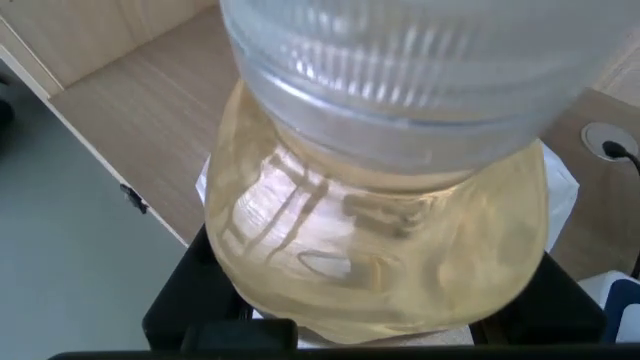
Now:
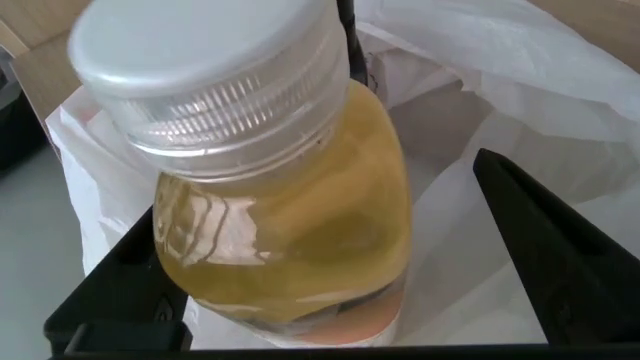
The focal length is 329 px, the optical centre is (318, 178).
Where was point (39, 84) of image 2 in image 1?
[91, 126]
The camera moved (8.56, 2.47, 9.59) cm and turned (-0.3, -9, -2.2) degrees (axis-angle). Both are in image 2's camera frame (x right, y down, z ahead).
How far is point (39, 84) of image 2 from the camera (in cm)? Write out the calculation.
Same point in image 1: (91, 126)
Lens distortion: small
With the camera's turn undone = (91, 126) rotated by (0.3, 9, 2.2) degrees = (162, 122)
Parallax in x = 162 − 39 = 123 px
Pixels from centre = 162 − 318 = -156 px
Depth = (focal length × move right − pixels from centre × move ahead) ÷ parallax = (329 × 8.56 − (-156) × 9.59) ÷ 123 = (2816.24 − (-1496.04)) ÷ 123 = 4312.28 ÷ 123 = 35.1 cm
